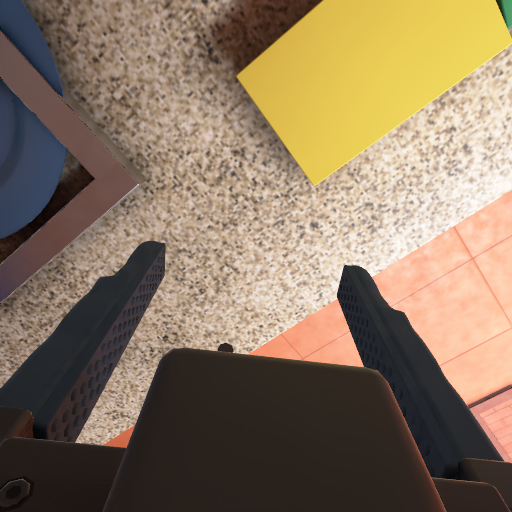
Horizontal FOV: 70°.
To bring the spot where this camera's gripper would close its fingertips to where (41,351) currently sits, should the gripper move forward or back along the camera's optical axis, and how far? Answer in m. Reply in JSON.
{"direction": "back", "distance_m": 0.079}

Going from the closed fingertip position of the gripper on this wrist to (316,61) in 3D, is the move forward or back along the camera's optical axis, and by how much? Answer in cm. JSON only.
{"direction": "forward", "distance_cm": 11.0}

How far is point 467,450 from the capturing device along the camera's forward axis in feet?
0.257

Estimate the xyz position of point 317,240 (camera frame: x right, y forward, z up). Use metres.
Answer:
(0.065, 0.385, 0.016)

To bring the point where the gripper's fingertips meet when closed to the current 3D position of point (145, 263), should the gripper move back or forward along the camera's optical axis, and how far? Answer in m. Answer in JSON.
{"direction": "back", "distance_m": 0.027}

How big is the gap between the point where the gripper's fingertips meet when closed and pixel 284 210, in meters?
0.213

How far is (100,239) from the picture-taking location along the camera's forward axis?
1.271 ft

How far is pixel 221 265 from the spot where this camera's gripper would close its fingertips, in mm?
233

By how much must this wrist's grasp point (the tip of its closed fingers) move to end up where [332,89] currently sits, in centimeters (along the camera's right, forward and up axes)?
(6.1, 11.8, 13.7)

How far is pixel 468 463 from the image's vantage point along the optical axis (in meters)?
0.074

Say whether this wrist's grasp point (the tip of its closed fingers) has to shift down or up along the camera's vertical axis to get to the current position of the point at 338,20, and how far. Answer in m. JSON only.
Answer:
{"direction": "up", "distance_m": 0.180}

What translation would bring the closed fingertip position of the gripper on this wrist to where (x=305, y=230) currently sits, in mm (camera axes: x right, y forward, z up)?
(53, 213, 33)

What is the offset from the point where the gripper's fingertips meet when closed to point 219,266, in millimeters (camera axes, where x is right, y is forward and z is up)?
(-39, 230, -5)

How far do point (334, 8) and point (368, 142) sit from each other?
0.100 meters

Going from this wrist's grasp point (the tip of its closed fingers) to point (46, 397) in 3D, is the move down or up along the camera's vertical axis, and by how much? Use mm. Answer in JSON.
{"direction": "down", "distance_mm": 24}

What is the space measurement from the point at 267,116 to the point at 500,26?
182mm

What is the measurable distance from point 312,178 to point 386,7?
0.434 ft

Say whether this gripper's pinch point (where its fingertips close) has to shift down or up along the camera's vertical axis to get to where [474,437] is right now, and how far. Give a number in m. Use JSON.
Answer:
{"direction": "down", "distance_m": 0.035}

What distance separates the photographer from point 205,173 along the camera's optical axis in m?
0.358

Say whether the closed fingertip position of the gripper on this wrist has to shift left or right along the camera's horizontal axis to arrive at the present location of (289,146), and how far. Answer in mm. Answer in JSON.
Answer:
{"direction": "right", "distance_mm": 29}
